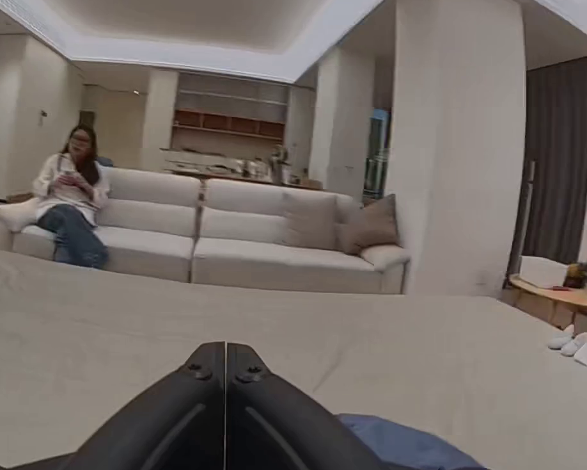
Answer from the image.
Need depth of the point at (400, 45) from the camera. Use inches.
Close to 96.4in.
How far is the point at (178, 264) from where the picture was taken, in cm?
Depth: 203.5cm.
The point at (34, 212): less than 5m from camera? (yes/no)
yes
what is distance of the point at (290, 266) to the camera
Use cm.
I'd say 212.9cm.
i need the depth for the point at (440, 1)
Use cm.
About 191.5cm from the camera.
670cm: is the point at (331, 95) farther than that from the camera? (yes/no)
no
